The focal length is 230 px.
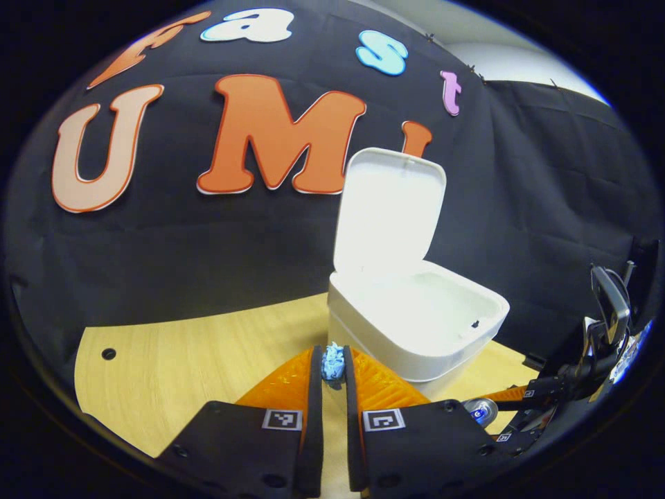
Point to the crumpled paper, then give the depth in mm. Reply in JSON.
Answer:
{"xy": [332, 362], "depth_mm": 121}

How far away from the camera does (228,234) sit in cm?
45.0

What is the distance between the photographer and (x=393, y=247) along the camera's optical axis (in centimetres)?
32.9

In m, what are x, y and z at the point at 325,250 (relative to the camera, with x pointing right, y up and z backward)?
(-0.020, -0.003, -0.623)

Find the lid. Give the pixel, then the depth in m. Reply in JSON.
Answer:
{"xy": [388, 207], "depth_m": 0.294}

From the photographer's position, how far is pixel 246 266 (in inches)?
20.07

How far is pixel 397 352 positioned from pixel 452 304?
7.87 inches

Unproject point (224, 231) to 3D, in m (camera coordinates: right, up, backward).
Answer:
(-0.236, 0.045, -0.442)

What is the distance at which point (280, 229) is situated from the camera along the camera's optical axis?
20.33 inches

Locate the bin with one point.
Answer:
(418, 325)

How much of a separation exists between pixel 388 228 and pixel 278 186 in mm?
281

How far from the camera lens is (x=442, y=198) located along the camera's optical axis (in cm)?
32.7

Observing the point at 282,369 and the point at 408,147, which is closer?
the point at 282,369

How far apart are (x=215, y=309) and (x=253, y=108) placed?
55.5 centimetres

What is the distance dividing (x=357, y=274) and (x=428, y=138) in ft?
2.201

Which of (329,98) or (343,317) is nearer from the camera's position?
(343,317)

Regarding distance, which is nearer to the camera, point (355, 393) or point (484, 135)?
point (355, 393)

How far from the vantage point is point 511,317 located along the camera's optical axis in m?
0.632

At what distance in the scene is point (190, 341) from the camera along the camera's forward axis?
42.3cm

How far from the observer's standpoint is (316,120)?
16.88 inches
